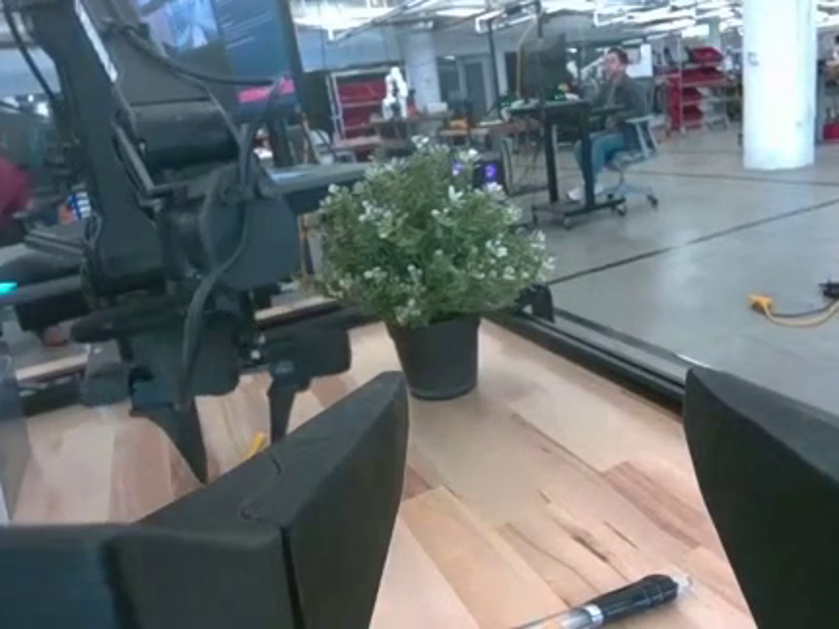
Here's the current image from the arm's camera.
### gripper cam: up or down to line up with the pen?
down

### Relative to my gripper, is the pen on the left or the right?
right

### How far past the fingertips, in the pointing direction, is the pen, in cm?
approximately 14.4 centimetres

